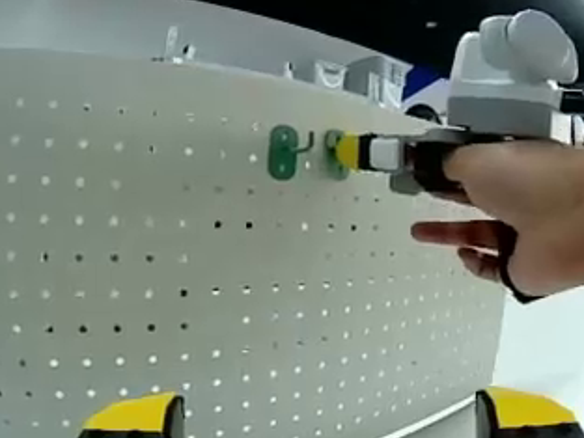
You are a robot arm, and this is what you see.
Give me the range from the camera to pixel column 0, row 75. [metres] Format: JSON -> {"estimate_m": 0.204}
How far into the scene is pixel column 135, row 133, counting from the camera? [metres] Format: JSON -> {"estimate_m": 0.258}
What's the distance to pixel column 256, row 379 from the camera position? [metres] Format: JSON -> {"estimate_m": 0.317}
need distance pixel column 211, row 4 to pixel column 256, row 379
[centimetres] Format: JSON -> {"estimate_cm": 304.4}
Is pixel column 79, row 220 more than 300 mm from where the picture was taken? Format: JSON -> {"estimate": false}
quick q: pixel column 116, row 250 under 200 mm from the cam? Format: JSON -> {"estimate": false}
